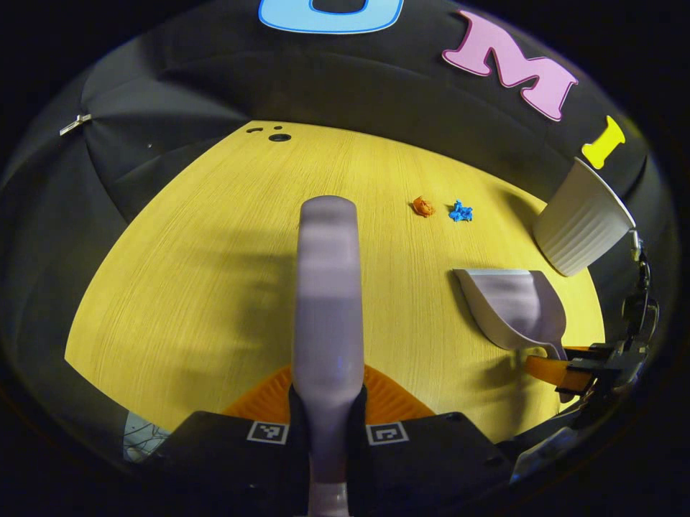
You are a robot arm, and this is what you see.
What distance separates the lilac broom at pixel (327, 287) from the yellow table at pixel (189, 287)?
roughly 7 inches
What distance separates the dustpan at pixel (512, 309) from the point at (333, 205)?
roughly 13 inches
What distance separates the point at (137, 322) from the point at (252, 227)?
roughly 8 inches
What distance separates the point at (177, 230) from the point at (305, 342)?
roughly 11 inches
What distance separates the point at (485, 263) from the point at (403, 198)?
roughly 7 inches
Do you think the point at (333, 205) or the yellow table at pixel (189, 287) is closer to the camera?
the point at (333, 205)
